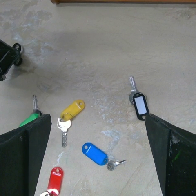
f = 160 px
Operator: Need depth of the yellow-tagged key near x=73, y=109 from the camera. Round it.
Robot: roughly 29 cm
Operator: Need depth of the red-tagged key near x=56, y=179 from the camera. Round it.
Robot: roughly 27 cm
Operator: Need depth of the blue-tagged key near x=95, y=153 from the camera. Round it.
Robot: roughly 27 cm
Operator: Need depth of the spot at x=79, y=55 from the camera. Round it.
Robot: roughly 32 cm
